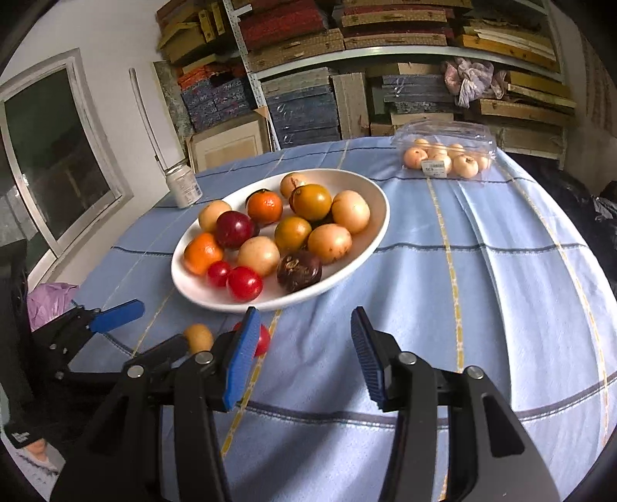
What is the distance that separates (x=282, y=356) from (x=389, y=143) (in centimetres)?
48.0

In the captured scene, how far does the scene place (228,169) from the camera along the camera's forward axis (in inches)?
23.73

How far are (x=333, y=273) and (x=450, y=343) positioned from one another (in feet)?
0.38

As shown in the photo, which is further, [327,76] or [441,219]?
[327,76]

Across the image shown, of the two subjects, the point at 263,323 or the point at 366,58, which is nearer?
the point at 263,323

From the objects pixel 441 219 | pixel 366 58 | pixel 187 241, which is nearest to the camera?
pixel 441 219

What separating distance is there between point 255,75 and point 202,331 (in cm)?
140.2

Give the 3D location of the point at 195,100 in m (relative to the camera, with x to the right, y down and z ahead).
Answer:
(-0.767, -1.079, 1.281)

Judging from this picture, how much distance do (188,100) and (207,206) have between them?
5.362 feet

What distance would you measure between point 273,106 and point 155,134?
2.612 ft

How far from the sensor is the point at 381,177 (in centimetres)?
34.7

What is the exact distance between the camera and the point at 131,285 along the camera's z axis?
298 mm

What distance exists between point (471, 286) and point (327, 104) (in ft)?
4.15

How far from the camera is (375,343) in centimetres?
8.8

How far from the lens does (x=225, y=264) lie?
0.23 metres

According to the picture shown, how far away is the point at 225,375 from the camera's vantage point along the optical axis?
0.07 meters

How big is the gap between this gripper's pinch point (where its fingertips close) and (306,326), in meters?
0.06

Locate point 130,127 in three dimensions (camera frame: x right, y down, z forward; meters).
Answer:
(-1.073, -0.782, 1.008)

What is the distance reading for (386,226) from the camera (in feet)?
0.66

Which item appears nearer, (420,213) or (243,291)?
(243,291)

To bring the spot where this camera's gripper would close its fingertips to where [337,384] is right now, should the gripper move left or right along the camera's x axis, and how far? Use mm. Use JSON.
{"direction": "right", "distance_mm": 21}

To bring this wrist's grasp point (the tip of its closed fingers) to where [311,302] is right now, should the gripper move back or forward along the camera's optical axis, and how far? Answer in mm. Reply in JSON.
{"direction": "forward", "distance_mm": 73}

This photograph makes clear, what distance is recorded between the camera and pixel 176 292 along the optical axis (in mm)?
258

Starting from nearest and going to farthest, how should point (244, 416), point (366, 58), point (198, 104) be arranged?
1. point (244, 416)
2. point (366, 58)
3. point (198, 104)

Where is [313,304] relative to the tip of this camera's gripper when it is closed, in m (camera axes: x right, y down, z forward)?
(0.007, 0.006, 0.071)

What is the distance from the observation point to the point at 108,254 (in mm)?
403

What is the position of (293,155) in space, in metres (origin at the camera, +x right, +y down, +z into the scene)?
(-0.027, -0.234, 0.529)
